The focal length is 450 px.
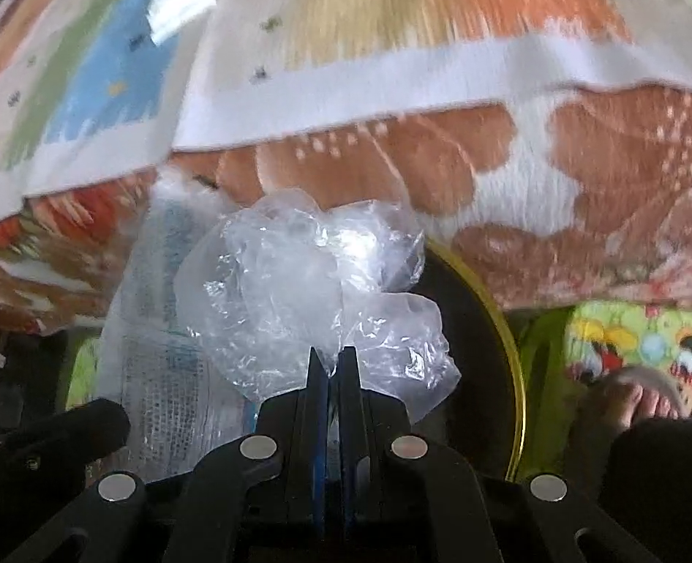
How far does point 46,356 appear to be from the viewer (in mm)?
829

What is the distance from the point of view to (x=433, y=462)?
0.252 feet

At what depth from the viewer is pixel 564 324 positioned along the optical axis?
459 millimetres

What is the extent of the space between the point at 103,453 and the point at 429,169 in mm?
205

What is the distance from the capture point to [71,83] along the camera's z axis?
0.328m

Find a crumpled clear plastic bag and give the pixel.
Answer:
(311,271)

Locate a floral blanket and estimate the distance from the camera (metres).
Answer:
(661,184), 0.210 metres

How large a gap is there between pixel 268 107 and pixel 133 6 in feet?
0.909

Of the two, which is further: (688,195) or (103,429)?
(688,195)

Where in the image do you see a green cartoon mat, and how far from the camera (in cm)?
[647, 360], 41.0 cm

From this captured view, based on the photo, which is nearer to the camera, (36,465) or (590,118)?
(36,465)

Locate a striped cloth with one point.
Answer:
(406, 7)

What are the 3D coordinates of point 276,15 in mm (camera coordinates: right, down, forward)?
(-48, -185, 273)

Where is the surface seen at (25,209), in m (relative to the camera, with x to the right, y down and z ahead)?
(-0.268, -0.056, 0.305)

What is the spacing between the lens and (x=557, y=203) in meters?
0.238

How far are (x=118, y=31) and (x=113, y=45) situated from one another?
2.3 cm

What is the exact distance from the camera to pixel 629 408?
356 millimetres

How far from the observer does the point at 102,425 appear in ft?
0.422

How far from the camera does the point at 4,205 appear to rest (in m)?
0.313

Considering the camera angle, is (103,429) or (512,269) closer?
(103,429)

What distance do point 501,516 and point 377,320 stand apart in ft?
0.241
